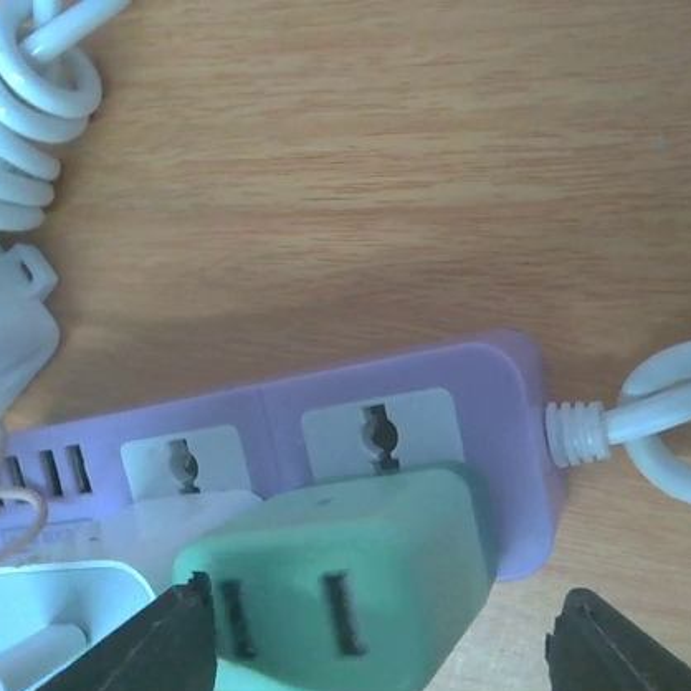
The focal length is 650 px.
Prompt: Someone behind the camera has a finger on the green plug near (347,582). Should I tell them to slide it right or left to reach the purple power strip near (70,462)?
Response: left

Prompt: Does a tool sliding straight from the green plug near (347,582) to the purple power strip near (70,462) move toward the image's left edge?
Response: yes

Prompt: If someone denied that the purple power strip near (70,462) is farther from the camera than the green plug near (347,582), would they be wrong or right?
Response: wrong

